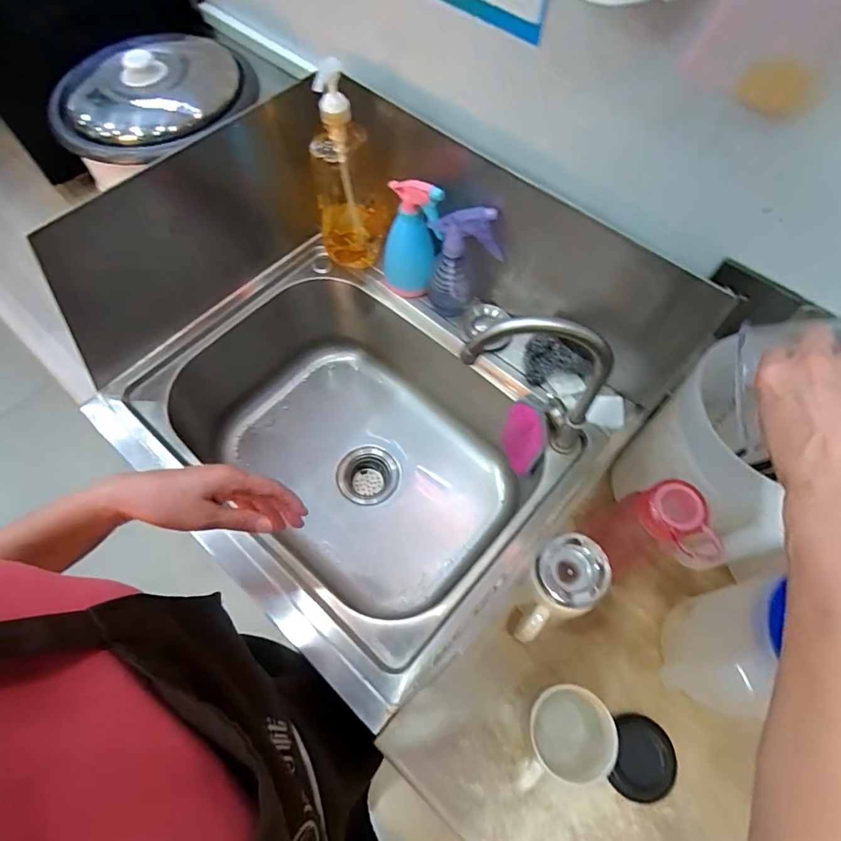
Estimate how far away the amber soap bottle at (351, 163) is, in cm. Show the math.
Endpoints: (331, 57), (362, 269)
True span ≈ 31.7 cm
Span in the image = √((362 − 331)² + (269 − 57)²) = 214 px
Focal length ≈ 500 px
Depth = focal length × true span ÷ span in the image = 500 × 31.7 ÷ 214 = 74.1 cm
